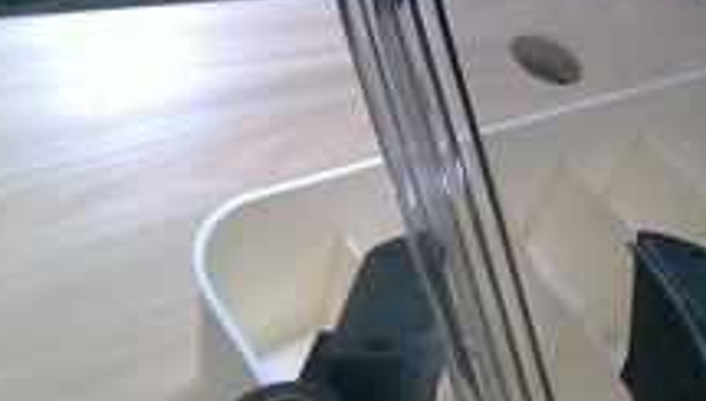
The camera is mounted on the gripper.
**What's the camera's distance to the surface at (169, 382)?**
24.6 centimetres

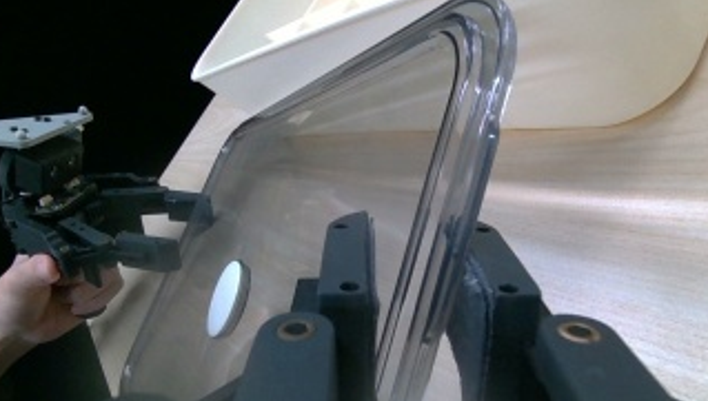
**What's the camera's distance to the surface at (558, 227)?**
15.8 centimetres

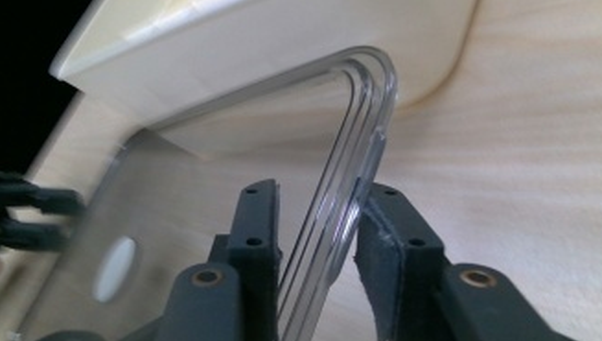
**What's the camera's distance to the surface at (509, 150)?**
13.6 centimetres

